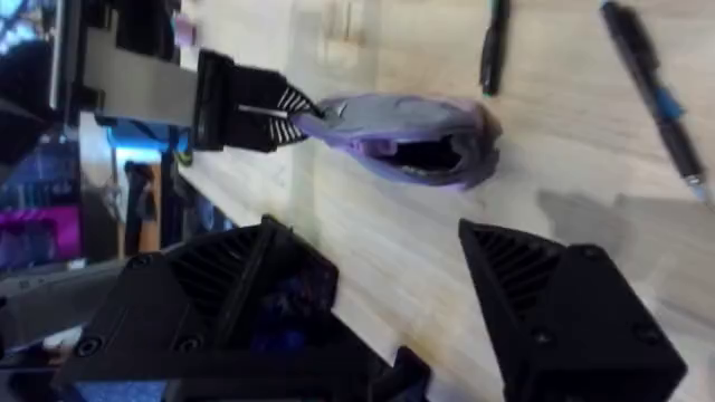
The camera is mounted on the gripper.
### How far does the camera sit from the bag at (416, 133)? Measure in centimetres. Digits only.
32.1

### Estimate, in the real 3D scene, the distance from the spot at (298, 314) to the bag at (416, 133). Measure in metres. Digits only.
0.407

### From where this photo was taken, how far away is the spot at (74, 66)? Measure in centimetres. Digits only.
29.4

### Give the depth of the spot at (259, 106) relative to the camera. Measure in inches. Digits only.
16.7

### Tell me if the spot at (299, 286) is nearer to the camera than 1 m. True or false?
True

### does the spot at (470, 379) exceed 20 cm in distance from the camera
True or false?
True

